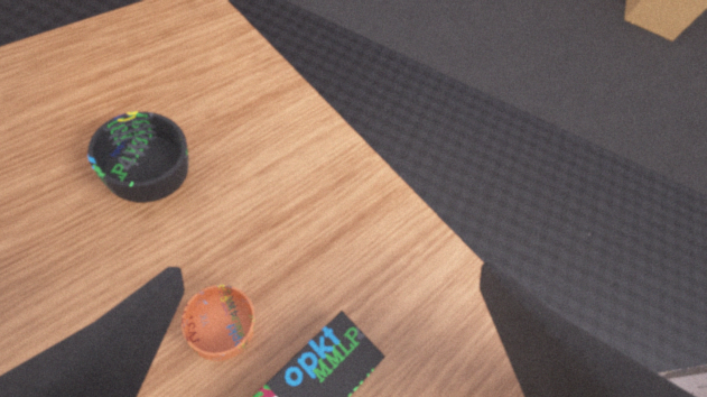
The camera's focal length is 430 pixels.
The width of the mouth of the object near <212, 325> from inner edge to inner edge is 3.2 centimeters.
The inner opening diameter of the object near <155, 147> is 4.5 centimeters.
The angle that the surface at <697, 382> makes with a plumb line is 0°.
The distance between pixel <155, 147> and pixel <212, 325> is 11.4 centimeters.
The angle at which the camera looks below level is 58°.
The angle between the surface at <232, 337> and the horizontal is 0°.
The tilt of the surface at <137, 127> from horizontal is 86°.
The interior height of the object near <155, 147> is 1.8 centimeters.
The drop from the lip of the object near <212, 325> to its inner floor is 1.3 centimeters.
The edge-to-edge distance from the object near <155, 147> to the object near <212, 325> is 6.3 centimeters.
